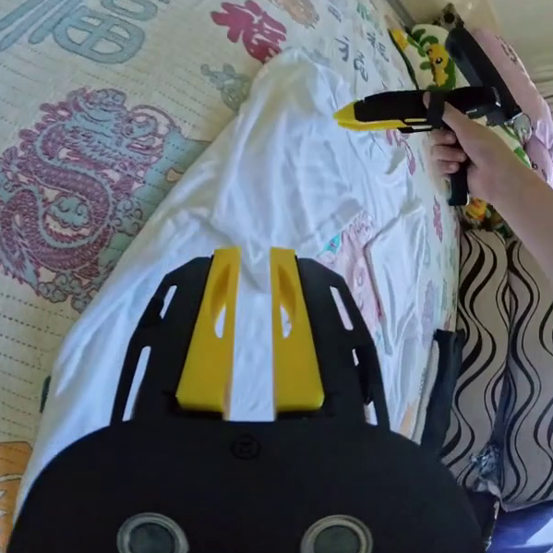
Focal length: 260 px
[request] From the viewpoint of this shot, is the cream quilted bedspread at (x=83, y=68) under 7 cm away? (yes/no)
[reply] No
[request] From the camera's point of view, how much farther is the spot at pixel (x=182, y=206) than the spot at pixel (x=31, y=246)?
[reply] 6.3 cm
[request] How far apart are the spot at pixel (x=221, y=426) and the cream quilted bedspread at (x=83, y=68) in real space, point to point?
[reply] 23.0 cm
[request] How far from the camera would you say the spot at pixel (x=116, y=75) is?
[reply] 13.1 cm
[request] I'd like the distance from the camera to the spot at pixel (x=354, y=35).
[reply] 38.7 cm
[request] depth check: the spot at pixel (x=148, y=119) beyond the spot at pixel (x=174, y=396)? (yes/no)
[reply] Yes
